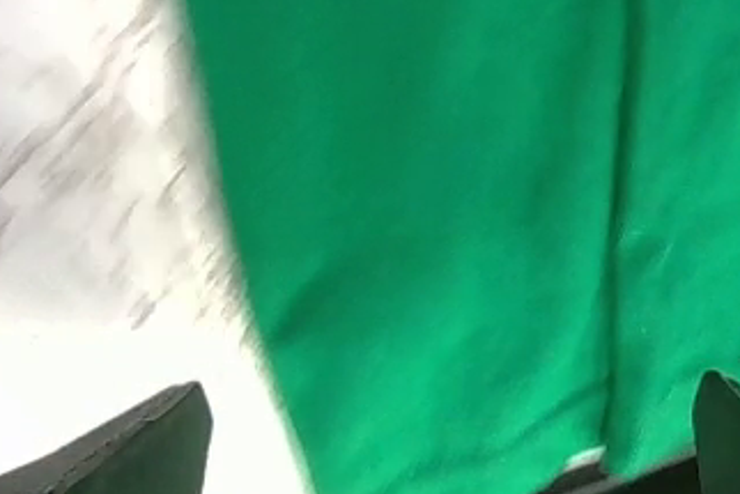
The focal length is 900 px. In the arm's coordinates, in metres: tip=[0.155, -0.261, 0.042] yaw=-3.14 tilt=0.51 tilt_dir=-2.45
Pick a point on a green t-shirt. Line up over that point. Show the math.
Green t-shirt: at (623, 58)
Spot straight below the gripper: (391, 322)
Offset right in the image ≈ 0.046 m
Offset up in the image ≈ 0.045 m
Image right, in the arm's axes = (cos(yaw), sin(yaw)) = (cos(-3.14), sin(-3.14)) = (-1.000, -0.002)
Image up, in the arm's axes = (-sin(yaw), cos(yaw)) = (0.002, -1.000)
Move = offset right × image right + offset up × image up = 0.046 × (-1.000, -0.002) + 0.045 × (0.002, -1.000) = (-0.046, -0.045) m
New position = tip + move = (0.155, -0.261) + (-0.046, -0.045) = (0.109, -0.306) m
Length of the move = √((-0.046)² + (-0.045)²) = 0.064 m
Lined up before the move (within 0.02 m)? 0.064 ≥ 0.02, so no
